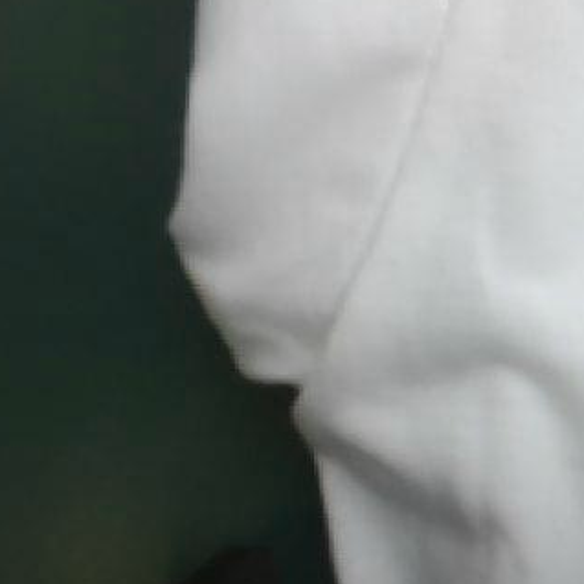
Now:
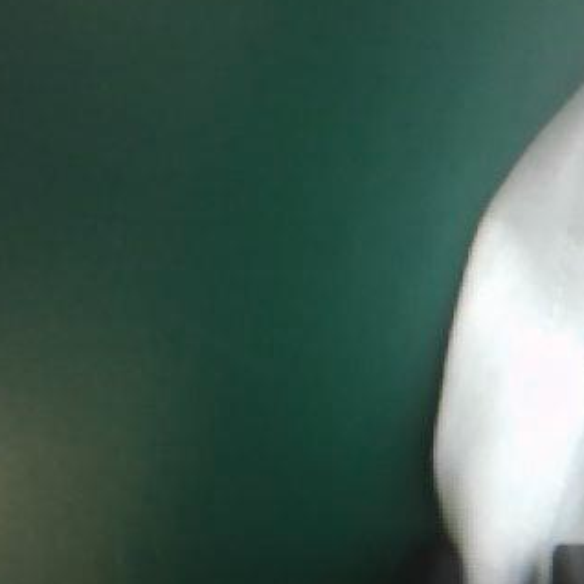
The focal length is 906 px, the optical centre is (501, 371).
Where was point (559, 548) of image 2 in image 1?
moved
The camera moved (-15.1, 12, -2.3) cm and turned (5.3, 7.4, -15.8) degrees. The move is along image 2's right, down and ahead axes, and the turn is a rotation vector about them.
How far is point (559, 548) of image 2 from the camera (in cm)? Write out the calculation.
Same point in image 1: it moved, so can't triangulate
Estimated depth ≈ 11.5 cm
